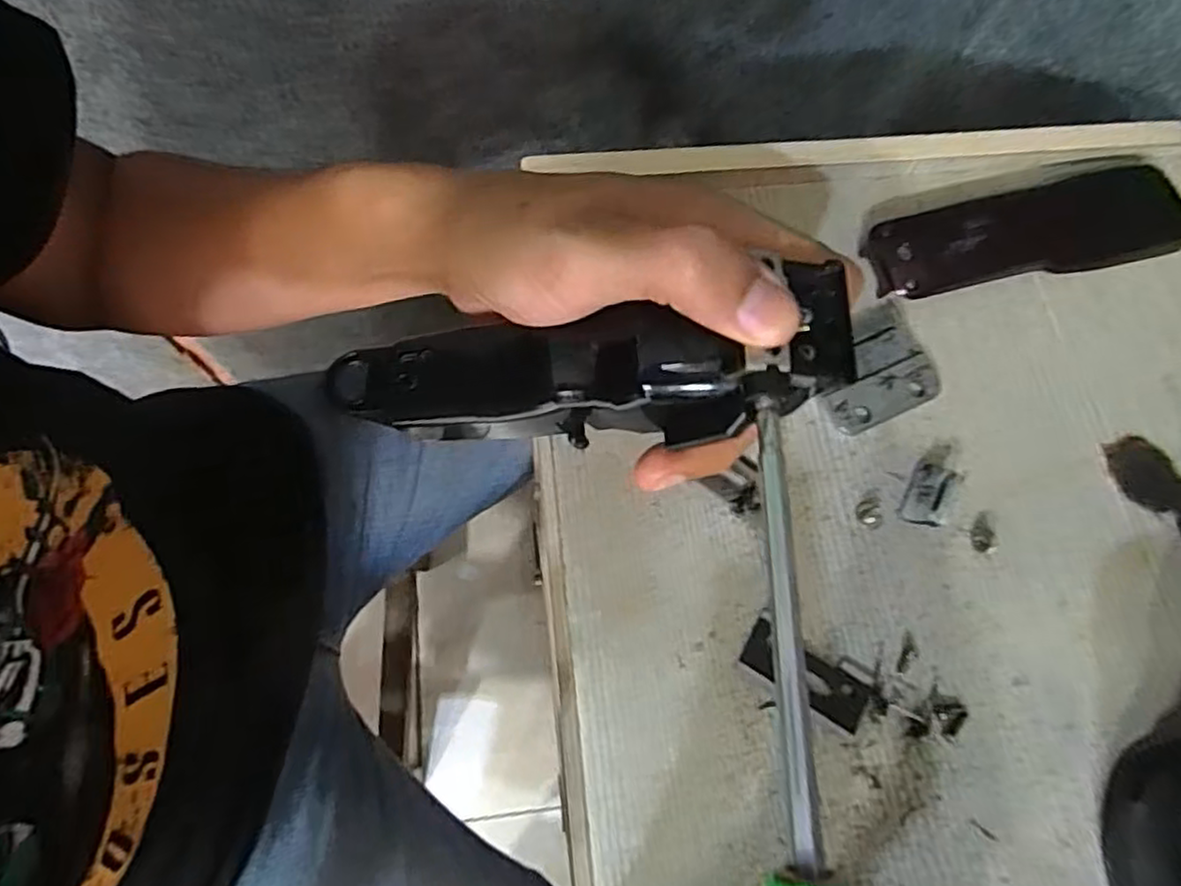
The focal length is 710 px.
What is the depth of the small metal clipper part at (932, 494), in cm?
24.4
